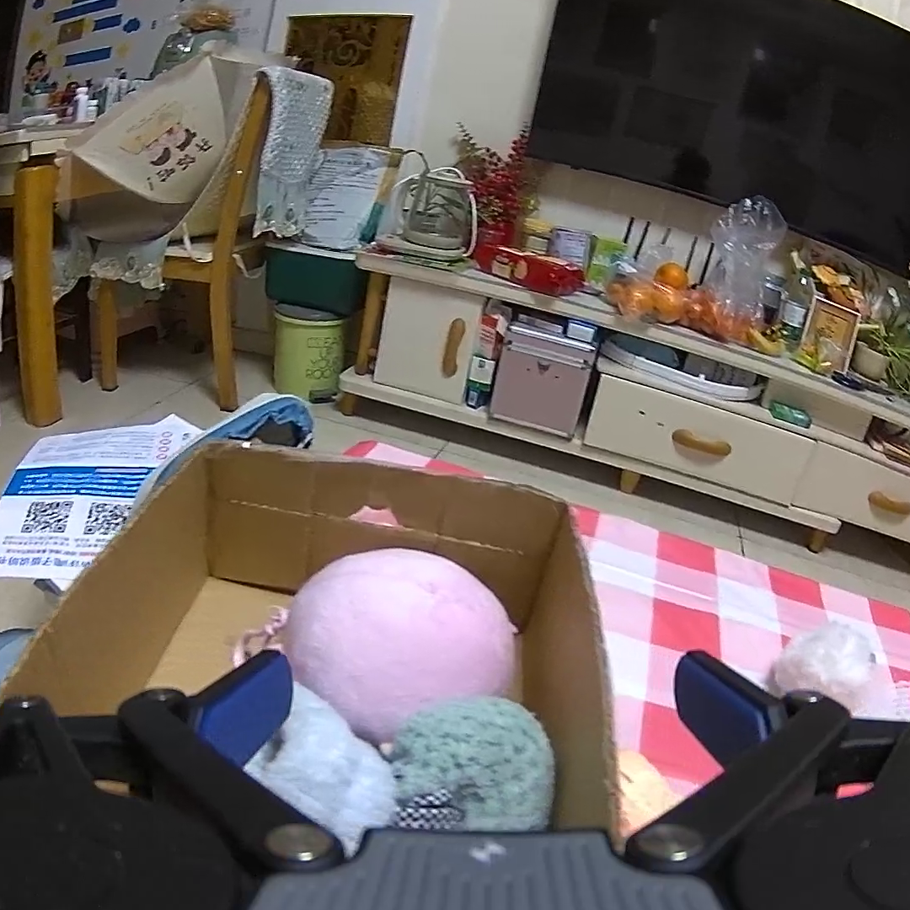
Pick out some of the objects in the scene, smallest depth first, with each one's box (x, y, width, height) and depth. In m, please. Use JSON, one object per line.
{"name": "green plush toy", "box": [388, 697, 166, 135], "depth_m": 0.204}
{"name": "pink plush toy", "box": [238, 549, 278, 196], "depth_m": 0.241}
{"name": "crumpled clear plastic bag", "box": [769, 621, 121, 94], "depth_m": 0.327}
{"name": "brown cardboard box", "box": [2, 444, 616, 389], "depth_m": 0.332}
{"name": "crumpled clear plastic bag", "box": [704, 195, 84, 129], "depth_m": 1.141}
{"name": "orange fruit", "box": [614, 284, 39, 34], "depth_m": 1.193}
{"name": "orange fruit", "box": [652, 283, 34, 41], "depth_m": 1.198}
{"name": "orange fruit", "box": [653, 261, 37, 28], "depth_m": 1.226}
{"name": "wooden chair", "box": [97, 74, 173, 337], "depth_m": 1.238}
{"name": "green trash bin", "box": [274, 304, 72, 99], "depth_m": 1.456}

